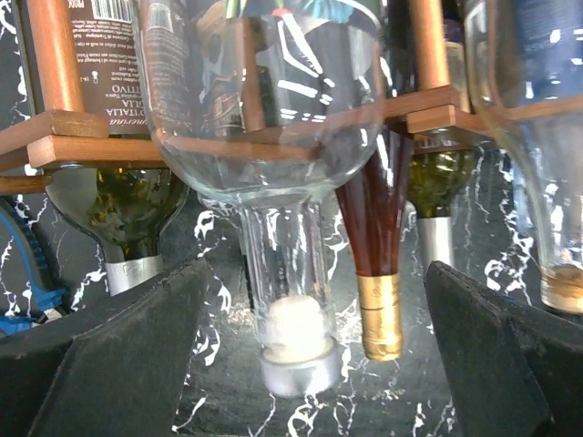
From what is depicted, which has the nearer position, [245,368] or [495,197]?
[245,368]

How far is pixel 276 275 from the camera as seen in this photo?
0.505 ft

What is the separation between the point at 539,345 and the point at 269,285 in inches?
4.02

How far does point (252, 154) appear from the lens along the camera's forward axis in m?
0.138

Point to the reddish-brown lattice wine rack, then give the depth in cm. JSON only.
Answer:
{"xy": [78, 137], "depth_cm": 14.5}

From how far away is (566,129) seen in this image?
6.75 inches

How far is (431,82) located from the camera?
16.9 centimetres

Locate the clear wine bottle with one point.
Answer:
(260, 90)

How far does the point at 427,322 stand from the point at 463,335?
342 mm

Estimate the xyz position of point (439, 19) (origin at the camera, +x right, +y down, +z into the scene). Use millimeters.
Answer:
(66, -88, 169)

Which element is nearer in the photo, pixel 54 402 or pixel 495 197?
pixel 54 402

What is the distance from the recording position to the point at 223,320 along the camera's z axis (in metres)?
0.387

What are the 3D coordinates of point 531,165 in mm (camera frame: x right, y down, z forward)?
(121, -27, 188)

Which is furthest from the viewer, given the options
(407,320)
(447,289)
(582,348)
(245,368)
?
(407,320)

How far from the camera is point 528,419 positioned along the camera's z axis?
7.2 cm

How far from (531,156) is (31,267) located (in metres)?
0.375

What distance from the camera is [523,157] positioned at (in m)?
0.190

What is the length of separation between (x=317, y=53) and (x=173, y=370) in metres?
0.114

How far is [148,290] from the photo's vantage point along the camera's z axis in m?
0.111
